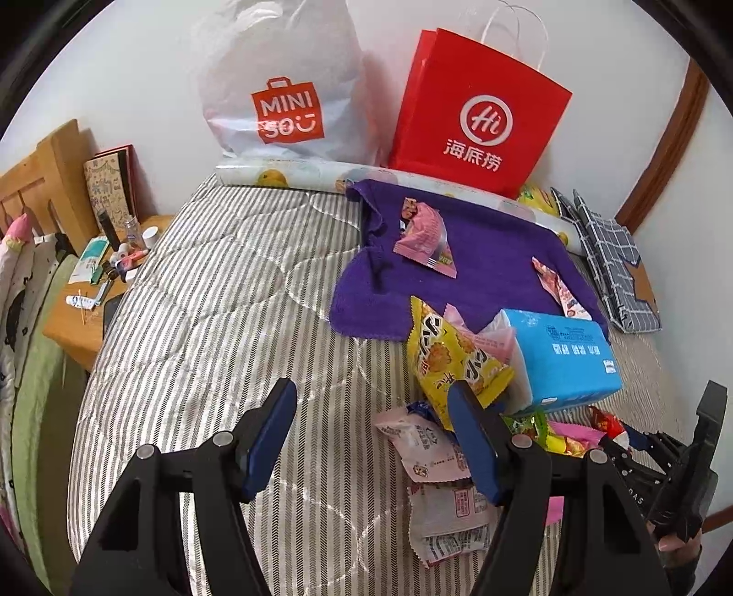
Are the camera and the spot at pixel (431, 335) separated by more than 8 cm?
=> yep
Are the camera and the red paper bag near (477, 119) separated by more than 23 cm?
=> yep
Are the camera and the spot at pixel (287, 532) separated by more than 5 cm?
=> yep
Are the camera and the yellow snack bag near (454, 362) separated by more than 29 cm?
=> nope
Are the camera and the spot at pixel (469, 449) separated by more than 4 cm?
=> yep
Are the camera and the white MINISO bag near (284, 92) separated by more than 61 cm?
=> nope
